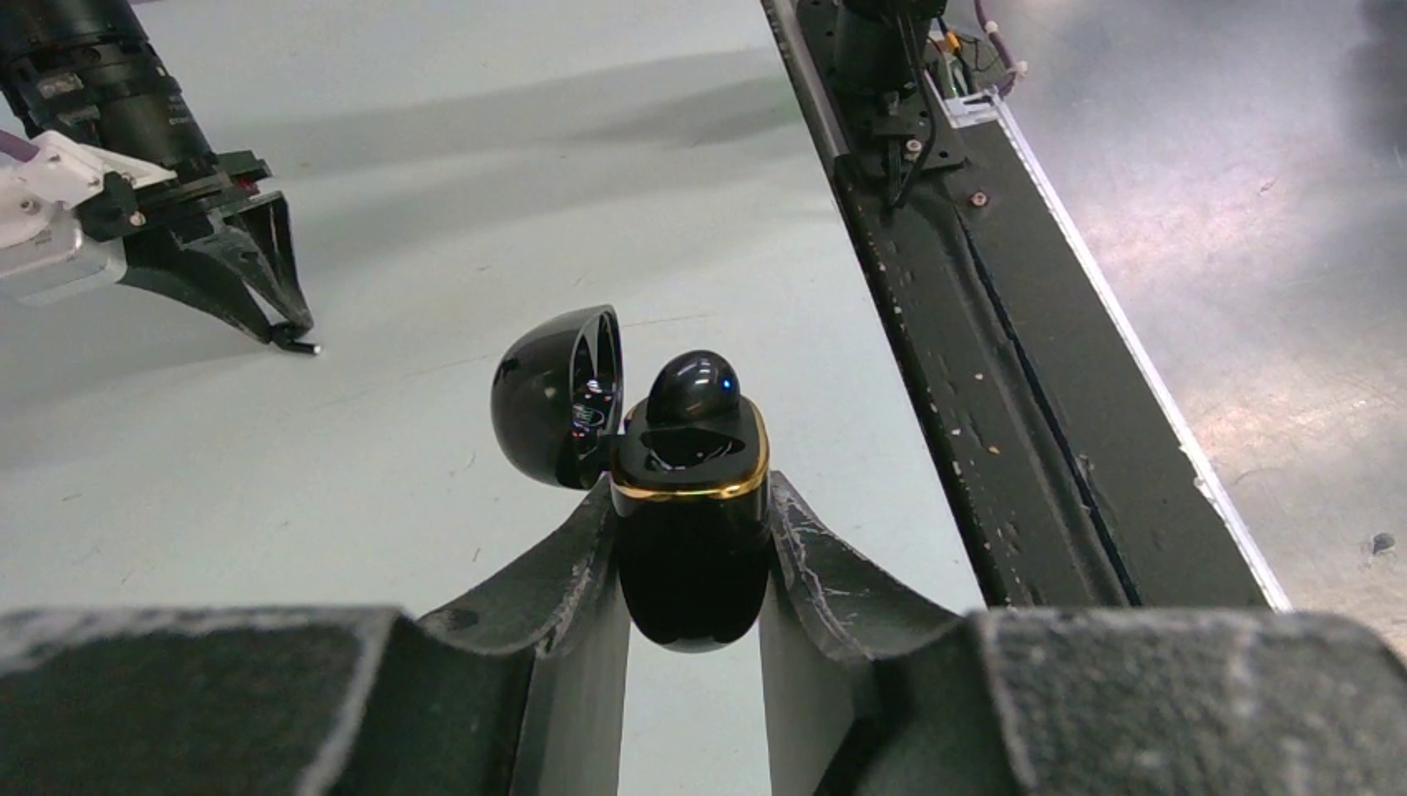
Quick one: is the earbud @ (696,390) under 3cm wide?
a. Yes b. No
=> a
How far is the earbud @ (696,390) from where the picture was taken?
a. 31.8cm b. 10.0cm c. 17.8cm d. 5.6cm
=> b
